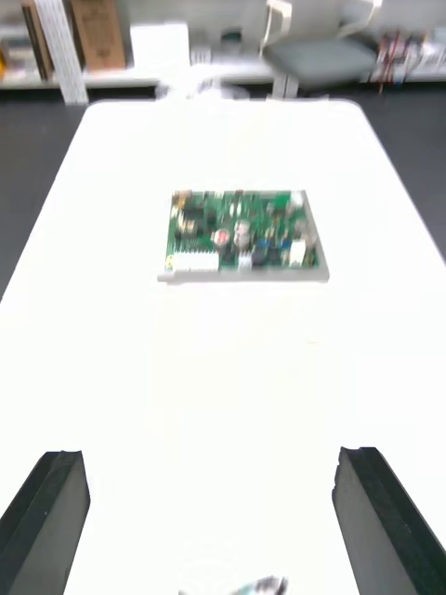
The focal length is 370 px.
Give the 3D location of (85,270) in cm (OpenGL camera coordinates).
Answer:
(-22.5, 4.4, -61.3)

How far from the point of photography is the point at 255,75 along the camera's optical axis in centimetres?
250.0

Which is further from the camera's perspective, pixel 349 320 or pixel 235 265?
pixel 349 320

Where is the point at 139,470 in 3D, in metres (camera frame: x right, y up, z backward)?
(-0.091, -0.200, -0.414)

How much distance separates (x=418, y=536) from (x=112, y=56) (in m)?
2.85

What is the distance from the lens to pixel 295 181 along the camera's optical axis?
30.88 inches

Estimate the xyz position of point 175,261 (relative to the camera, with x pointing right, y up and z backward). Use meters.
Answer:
(-0.051, 0.039, -0.415)

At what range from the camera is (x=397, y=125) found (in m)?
2.34

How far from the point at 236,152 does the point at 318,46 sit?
5.339 feet

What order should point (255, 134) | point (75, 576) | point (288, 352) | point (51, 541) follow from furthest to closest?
point (255, 134) → point (288, 352) → point (75, 576) → point (51, 541)

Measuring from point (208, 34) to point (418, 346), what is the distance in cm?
289.4

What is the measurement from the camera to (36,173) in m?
2.02

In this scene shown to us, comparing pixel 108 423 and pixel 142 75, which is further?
pixel 142 75

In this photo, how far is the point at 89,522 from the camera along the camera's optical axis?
38.0 cm

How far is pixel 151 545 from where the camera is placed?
0.37 m

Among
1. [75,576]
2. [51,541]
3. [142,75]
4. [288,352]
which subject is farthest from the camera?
[142,75]

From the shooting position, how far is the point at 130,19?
248.0 centimetres

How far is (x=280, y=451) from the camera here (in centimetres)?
43.0

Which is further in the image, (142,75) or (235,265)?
(142,75)

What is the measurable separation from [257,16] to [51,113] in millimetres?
1606

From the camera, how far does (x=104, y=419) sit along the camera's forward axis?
0.45 meters

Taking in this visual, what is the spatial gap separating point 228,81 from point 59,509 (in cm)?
290.3

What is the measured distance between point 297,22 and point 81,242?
78.02 inches
